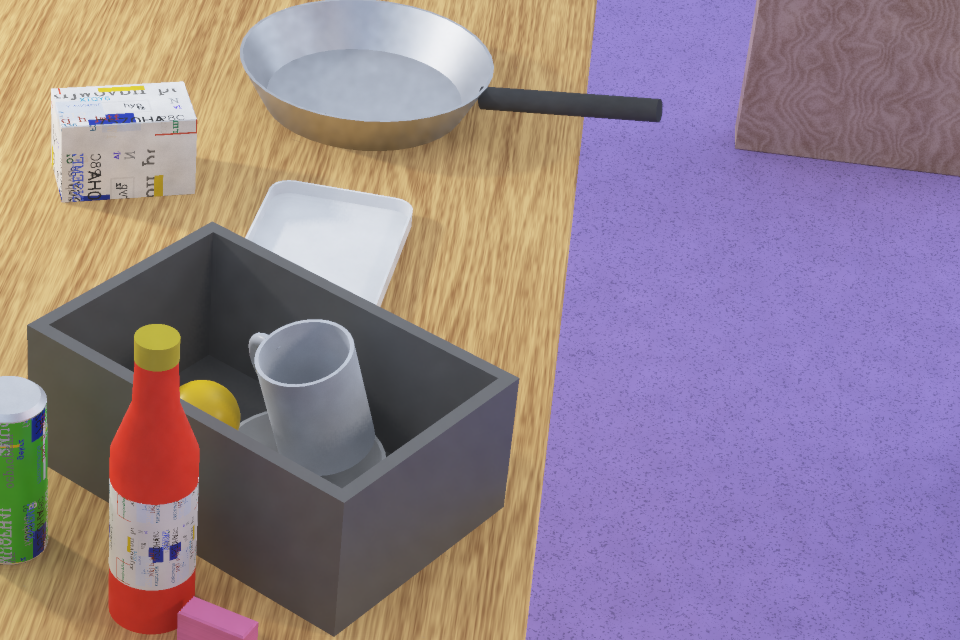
Prompt: Which object lies further away from the lens, the mug near (321, 408) or the pan near (391, 76)?
Response: The pan is deeper.

Prompt: how far is the box near (123, 141) from pixel (814, 635) in real life
Response: Close to 1.13 m.

Prompt: For this image, determine the depth of the bottle near (153, 493).
Response: The bottle near (153, 493) sits about 1.67 m away.

Prompt: Tell me how far into the scene the box near (123, 141) sits, measured from the camera.
Response: That's 2.17 m.

Prompt: Depth ordering question: pixel (279, 73) in front of pixel (117, 615) relative to the camera?
Response: nope

Prompt: What distance separates the bottle near (153, 493) from the pan near (391, 76)?
Response: That's roughly 0.84 m.

Prompt: Checking: how far is pixel (35, 520) from my camera right now?
Response: Roughly 1.77 m.

